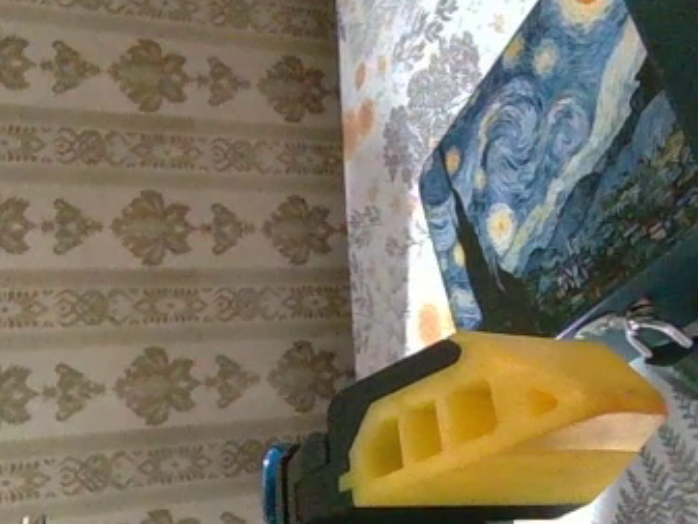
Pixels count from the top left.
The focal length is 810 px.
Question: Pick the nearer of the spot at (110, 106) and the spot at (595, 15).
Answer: The spot at (595, 15).

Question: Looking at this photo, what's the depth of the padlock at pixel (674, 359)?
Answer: 32.3 centimetres.

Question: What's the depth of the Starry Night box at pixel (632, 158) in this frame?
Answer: 28.1 centimetres.

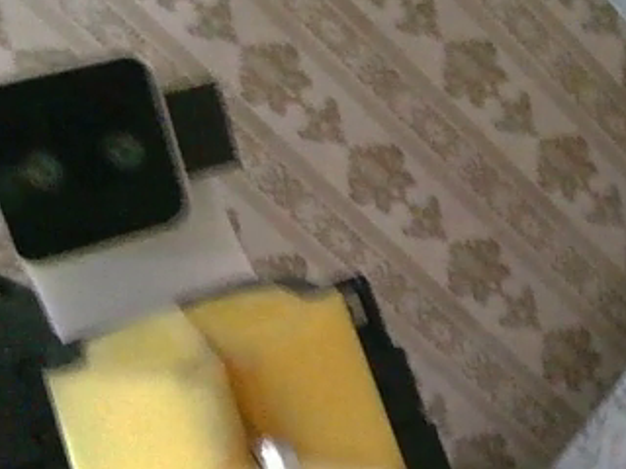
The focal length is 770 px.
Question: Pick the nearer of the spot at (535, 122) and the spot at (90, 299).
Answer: The spot at (90, 299).

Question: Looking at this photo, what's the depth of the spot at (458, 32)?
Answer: 75.9 centimetres.

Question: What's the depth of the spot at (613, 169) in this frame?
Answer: 78.0 centimetres.

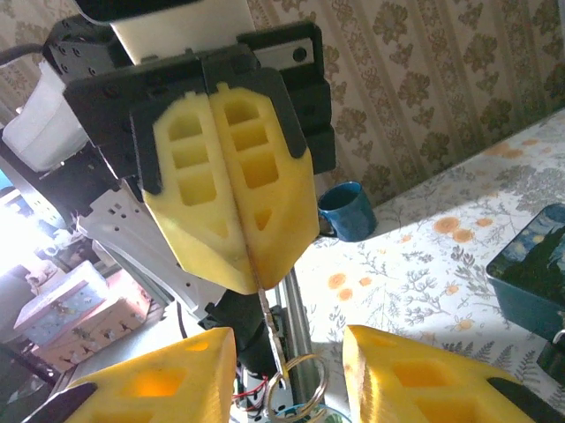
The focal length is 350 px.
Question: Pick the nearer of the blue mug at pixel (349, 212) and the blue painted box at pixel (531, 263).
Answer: The blue painted box.

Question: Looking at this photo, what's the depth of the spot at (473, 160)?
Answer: 66.5 centimetres.

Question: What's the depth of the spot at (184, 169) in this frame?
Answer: 10.2 centimetres.

